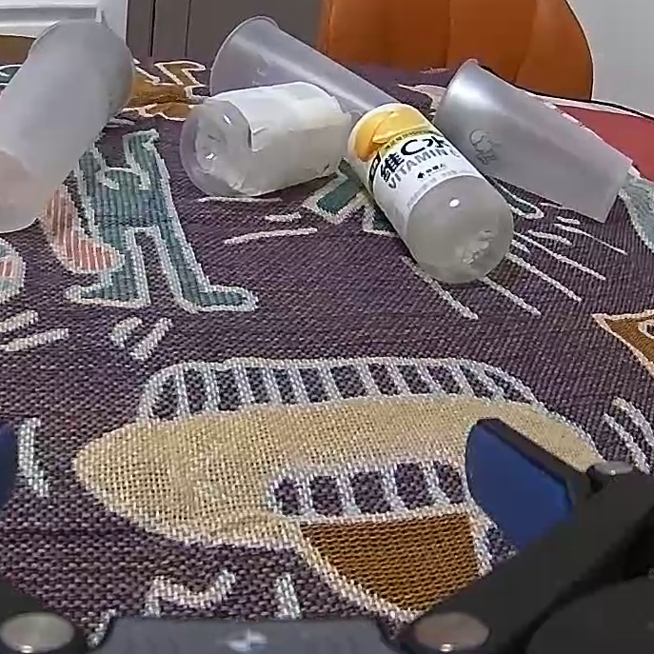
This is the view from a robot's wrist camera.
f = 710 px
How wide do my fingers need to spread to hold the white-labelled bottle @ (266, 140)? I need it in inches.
~2.6 in
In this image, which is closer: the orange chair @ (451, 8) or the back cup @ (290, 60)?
the back cup
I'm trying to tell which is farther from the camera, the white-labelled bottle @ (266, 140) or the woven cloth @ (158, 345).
the white-labelled bottle
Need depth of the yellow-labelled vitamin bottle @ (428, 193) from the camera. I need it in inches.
~14.8 in
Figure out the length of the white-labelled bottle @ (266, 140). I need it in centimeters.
~11.1 cm
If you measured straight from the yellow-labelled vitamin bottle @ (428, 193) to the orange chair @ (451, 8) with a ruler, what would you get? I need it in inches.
~29.7 in
